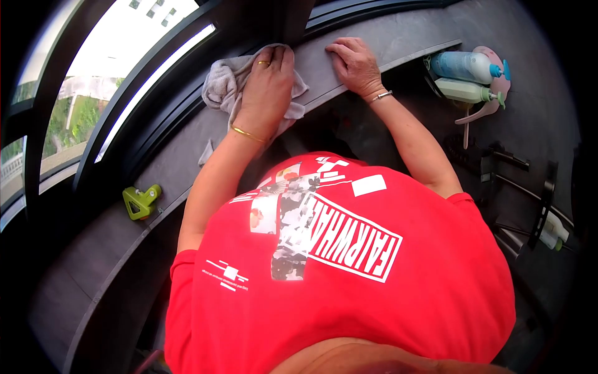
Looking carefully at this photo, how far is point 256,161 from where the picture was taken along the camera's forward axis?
1301 mm

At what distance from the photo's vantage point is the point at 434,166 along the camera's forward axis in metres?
0.253

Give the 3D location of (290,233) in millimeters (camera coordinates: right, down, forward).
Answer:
(-1, 42, 193)

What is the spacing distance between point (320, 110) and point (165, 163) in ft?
3.228

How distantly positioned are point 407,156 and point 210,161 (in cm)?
34.0

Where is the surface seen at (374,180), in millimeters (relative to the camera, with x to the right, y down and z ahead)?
(90, -13, 196)

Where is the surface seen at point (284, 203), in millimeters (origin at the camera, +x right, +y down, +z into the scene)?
(-8, 11, 202)

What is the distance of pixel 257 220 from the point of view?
200mm

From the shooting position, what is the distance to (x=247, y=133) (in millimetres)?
280

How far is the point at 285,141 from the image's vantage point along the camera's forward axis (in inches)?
48.19

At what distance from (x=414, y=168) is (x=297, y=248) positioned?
0.851 feet

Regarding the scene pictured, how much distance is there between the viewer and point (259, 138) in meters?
0.291

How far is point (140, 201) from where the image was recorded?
359 mm

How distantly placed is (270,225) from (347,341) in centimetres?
13.5

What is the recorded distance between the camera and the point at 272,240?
0.191 metres

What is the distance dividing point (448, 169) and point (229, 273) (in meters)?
0.353

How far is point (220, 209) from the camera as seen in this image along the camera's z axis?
22.3 centimetres

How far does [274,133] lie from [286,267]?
0.270 metres
